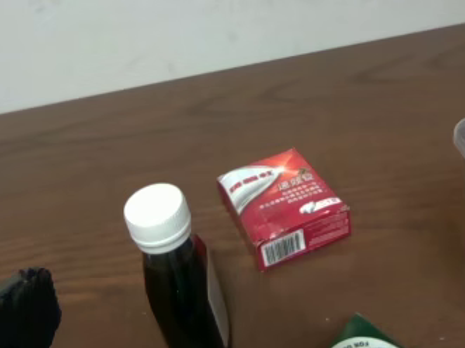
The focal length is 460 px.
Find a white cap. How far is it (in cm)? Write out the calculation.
Pixel: (156, 211)
Endpoints: (147, 187), (170, 250)
Apparent size = sqrt((170 - 147)^2 + (250 - 187)^2) = 67 px
True size ≈ 3.4 cm
Distance = focal length * true size / apparent size = 460 * 3.4 / 67 = 23.3 cm
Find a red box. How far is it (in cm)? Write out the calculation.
Pixel: (288, 211)
Endpoints: (240, 224), (328, 187)
Apparent size = sqrt((328 - 240)^2 + (224 - 187)^2) = 95 px
True size ≈ 6.8 cm
Distance = focal length * true size / apparent size = 460 * 6.8 / 95 = 32.9 cm
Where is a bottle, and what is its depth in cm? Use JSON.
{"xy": [184, 295], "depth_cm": 23.1}
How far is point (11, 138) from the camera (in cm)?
54.6
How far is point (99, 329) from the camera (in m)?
0.296
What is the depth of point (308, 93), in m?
0.525
